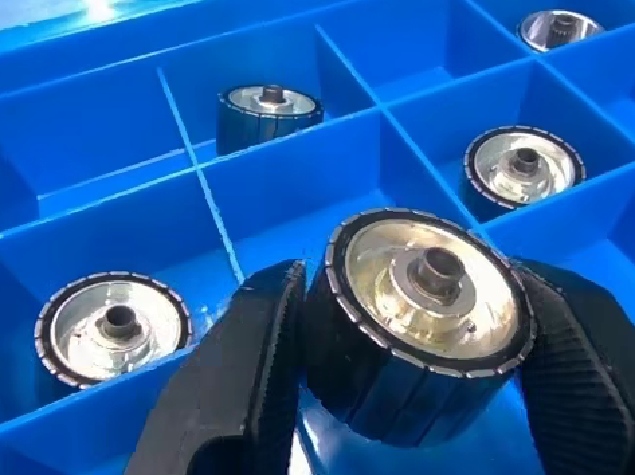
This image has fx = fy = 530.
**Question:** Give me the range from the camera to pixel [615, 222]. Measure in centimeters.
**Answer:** 16.6 centimeters

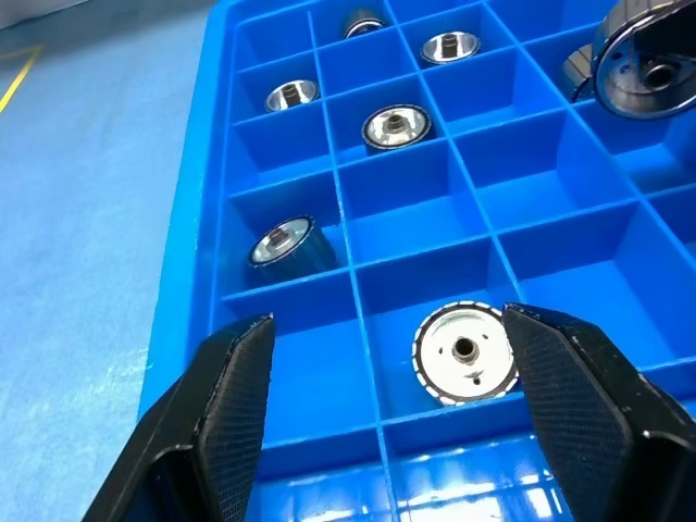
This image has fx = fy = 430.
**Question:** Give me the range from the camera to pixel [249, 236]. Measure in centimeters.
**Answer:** 20.9 centimeters

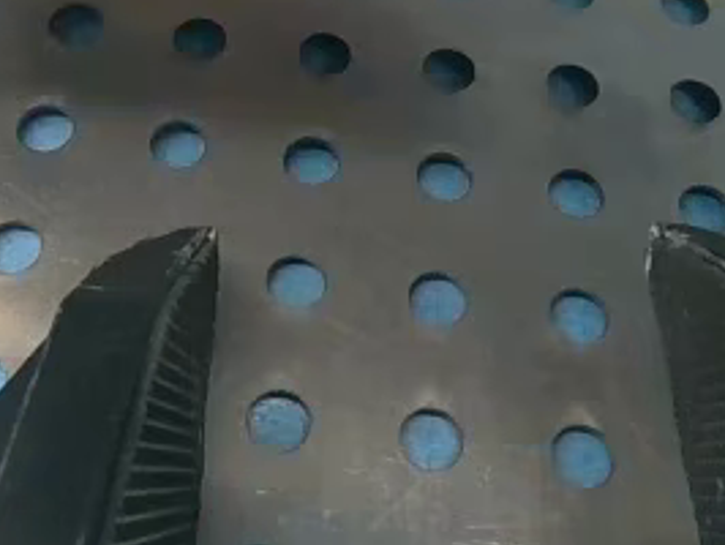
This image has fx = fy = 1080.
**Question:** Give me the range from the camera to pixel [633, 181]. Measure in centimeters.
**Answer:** 13.4 centimeters

